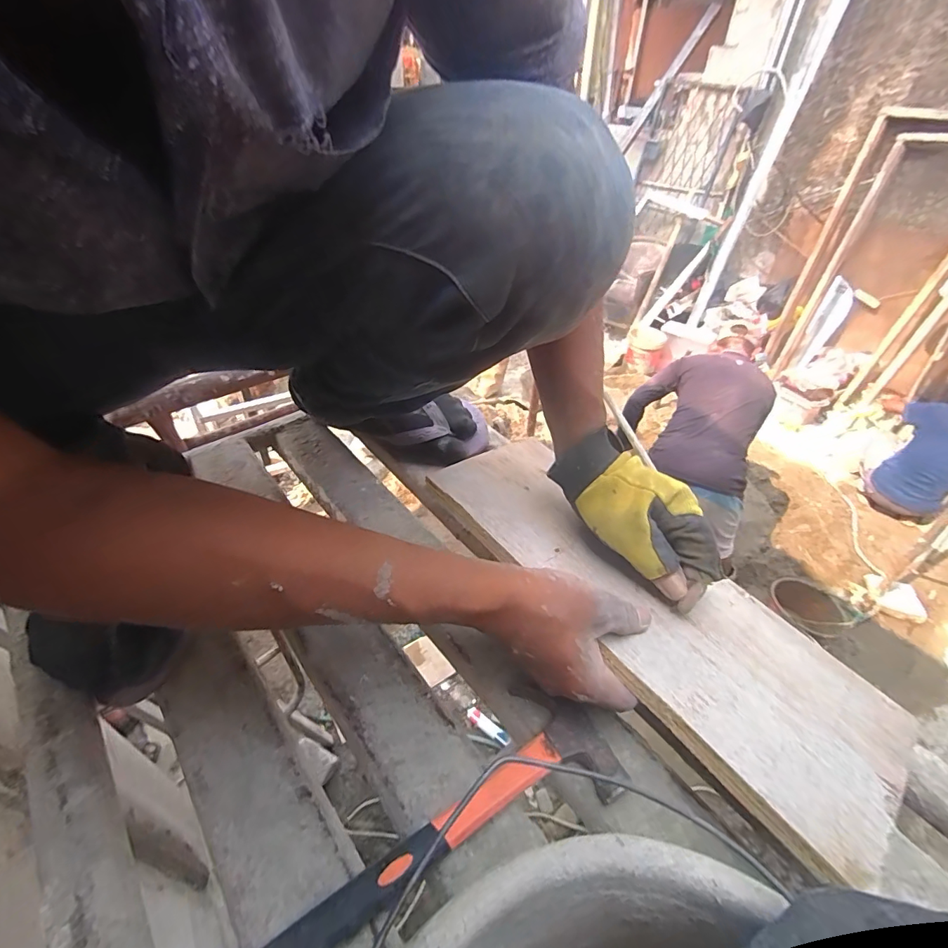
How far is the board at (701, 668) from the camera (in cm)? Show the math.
Endpoints: (460, 463), (882, 879)
Physical size ≈ 48.8 cm
Size in the image = √((882 − 460)² + (879 − 463)²) = 593 px
Focal length ≈ 460 px
Distance = focal length × physical size / size in the image = 460 × 48.8 / 593 = 37.9 cm
